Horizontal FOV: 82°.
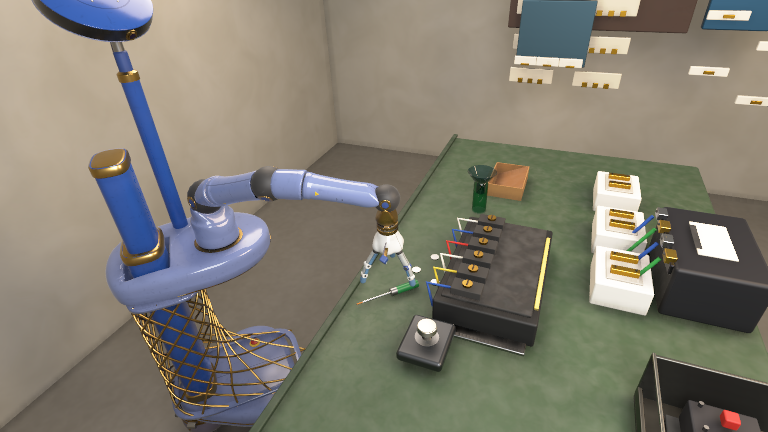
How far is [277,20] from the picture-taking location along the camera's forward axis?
10.605 ft

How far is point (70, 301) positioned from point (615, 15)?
3.212 meters

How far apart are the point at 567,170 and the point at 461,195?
1.884 feet

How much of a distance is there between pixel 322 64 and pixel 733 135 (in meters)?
3.204

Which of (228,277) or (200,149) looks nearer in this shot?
(228,277)

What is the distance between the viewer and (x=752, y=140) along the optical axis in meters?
3.087

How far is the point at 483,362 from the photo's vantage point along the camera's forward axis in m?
1.220

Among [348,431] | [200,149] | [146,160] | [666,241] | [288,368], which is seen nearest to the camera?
[348,431]

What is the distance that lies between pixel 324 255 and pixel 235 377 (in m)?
1.180

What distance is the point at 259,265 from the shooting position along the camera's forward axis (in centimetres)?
285.4

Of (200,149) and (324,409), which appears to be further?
(200,149)

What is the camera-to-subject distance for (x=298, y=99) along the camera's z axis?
3666mm

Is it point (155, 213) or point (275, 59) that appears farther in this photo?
point (275, 59)

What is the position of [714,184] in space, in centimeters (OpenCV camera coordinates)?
(248.4, -23.7, 332.6)

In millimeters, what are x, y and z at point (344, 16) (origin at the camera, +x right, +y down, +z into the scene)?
(-334, -1688, 3744)

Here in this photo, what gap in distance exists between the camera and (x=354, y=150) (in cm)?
427.5

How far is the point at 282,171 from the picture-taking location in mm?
1170

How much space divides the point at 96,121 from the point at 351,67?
231.6cm

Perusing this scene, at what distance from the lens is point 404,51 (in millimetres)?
3704

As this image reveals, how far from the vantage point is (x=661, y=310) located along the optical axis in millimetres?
1328

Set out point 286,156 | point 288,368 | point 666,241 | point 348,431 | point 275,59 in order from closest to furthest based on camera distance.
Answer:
1. point 348,431
2. point 666,241
3. point 288,368
4. point 275,59
5. point 286,156

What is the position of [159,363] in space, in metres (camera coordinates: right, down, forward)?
(-0.789, 0.518, 1.555)

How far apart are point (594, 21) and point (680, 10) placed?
0.411m
